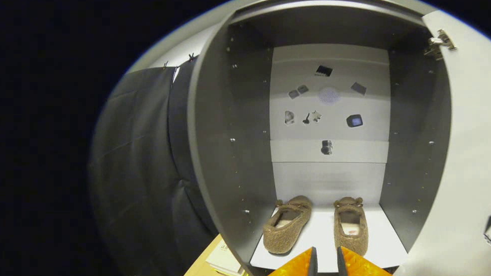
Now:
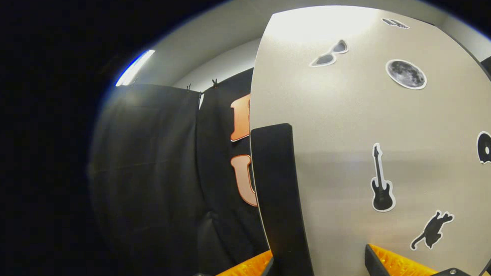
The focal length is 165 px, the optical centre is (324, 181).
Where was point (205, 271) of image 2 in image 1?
[181, 240]
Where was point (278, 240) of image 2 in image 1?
moved
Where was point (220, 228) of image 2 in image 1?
[192, 197]
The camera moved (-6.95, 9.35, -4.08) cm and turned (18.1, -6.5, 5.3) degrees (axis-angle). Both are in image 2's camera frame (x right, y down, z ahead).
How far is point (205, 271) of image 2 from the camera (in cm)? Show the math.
Same point in image 1: (181, 240)
Lens distortion: too large to triangulate
Depth ~ 62.4 cm
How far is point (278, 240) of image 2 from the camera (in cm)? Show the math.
Same point in image 1: it moved, so can't triangulate
Depth ~ 12.0 cm
